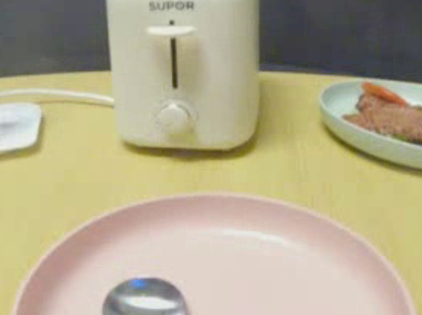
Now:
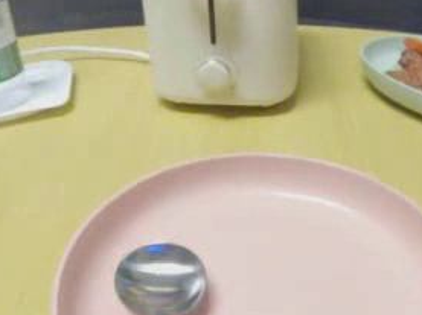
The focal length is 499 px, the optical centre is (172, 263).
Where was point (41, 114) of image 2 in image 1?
[9, 154]
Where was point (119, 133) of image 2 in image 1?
[82, 173]
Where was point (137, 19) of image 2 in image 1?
[104, 63]
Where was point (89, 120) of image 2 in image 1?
[54, 161]
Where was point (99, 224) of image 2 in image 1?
[59, 257]
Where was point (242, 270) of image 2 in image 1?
[195, 300]
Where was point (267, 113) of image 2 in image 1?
[225, 156]
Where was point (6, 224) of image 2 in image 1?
out of view
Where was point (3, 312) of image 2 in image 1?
out of view
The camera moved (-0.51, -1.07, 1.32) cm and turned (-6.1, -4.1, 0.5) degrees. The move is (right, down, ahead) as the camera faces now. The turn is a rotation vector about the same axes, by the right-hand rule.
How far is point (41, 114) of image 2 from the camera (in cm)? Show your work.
Match in image 1: (9, 154)
Lens distortion: too large to triangulate
Estimated depth ≈ 47.1 cm
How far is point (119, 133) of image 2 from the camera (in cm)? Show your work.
Match in image 1: (82, 173)
Lens distortion: too large to triangulate
Estimated depth ≈ 42.4 cm
